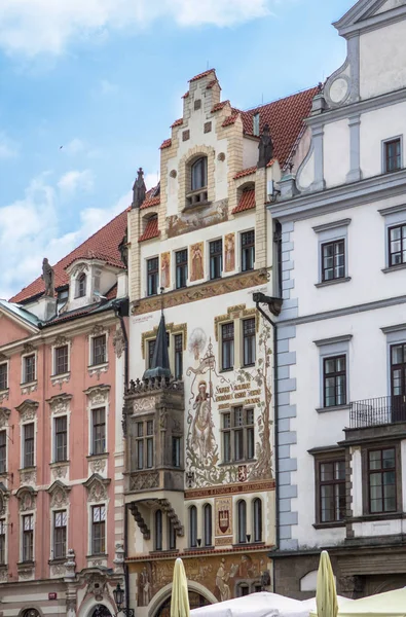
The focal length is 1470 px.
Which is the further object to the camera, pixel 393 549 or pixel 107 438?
pixel 107 438

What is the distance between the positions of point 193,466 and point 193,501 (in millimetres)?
1080

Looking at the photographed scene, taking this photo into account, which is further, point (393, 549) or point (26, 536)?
point (26, 536)

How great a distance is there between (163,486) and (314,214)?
31.2 feet

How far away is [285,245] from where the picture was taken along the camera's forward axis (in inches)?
1716

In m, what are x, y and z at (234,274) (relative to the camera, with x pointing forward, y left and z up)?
(44.97, -0.98, 1.06)

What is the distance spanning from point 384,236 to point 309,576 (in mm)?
9751

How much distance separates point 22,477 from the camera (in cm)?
5203

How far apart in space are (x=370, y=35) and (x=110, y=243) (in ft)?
49.0

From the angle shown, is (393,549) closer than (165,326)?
Yes

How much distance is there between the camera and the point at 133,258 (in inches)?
1922

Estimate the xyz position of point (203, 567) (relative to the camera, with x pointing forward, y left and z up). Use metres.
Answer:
(44.22, 0.00, -7.80)

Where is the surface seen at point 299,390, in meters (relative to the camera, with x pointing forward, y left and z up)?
(42.34, -2.79, -2.36)

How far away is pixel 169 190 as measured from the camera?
48.3 metres

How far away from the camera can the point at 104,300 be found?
166 feet

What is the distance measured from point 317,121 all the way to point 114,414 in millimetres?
12103

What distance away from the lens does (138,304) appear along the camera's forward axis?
48.3 meters

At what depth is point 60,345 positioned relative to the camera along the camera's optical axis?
51469 mm

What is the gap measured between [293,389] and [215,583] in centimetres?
640

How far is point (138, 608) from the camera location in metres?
46.0

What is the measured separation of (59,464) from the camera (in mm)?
50500
